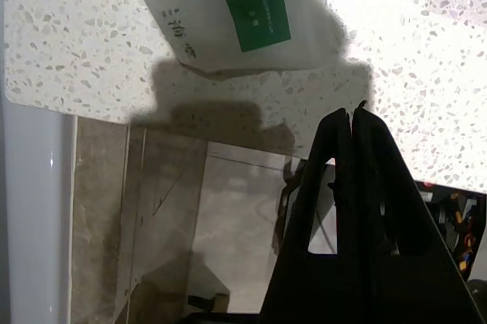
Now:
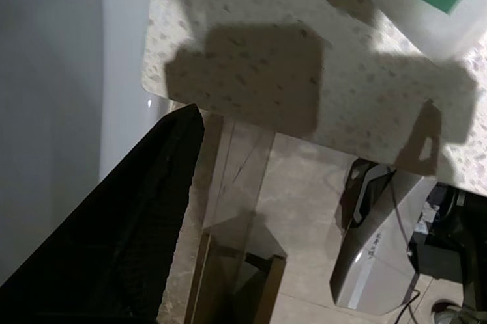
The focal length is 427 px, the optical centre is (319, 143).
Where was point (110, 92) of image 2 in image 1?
[12, 131]
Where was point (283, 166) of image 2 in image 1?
[215, 202]
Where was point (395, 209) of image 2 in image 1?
[320, 227]
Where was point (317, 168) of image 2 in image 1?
[248, 200]
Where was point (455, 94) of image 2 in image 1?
[250, 79]
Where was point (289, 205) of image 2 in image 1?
[225, 240]
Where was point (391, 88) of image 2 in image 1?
[203, 79]
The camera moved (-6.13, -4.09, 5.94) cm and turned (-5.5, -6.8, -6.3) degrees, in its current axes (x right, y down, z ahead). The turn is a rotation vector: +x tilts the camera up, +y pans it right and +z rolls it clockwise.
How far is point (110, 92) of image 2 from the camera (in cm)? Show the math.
Match in image 1: (12, 131)
Lens distortion: too large to triangulate
Depth by eye ≈ 44.7 cm
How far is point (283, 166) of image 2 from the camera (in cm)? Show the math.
Match in image 1: (215, 202)
Lens distortion: small
With the camera's turn undone = (215, 202) rotated by (5.5, 6.8, 6.3) degrees = (264, 151)
Disparity in x = 264 - 283 = -19 px
Pixels from centre = 264 - 319 = -55 px
Depth = (focal length · move right - pixels from centre · move ahead) / disparity = (427 · (-6.13) - (-55) · 5.94) / (-19) = (-2617.51 - (-326.7)) / (-19) = -2290.81 / (-19) = 120.6 cm
